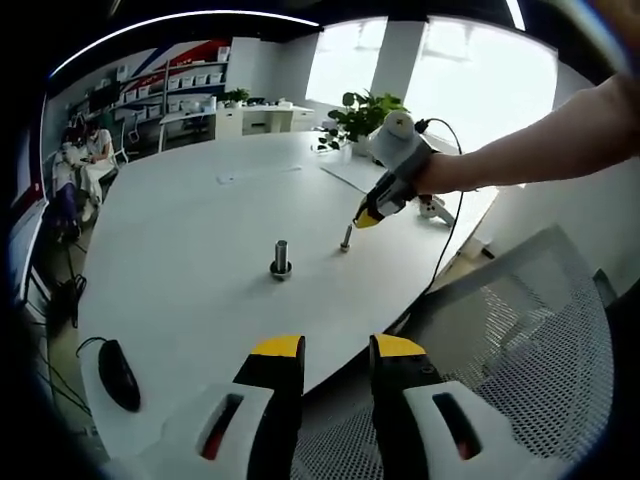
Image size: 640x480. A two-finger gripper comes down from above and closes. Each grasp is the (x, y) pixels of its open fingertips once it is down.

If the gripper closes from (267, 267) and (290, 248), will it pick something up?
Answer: Yes

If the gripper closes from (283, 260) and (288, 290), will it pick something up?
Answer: No

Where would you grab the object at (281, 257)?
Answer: [[268, 266], [290, 248]]

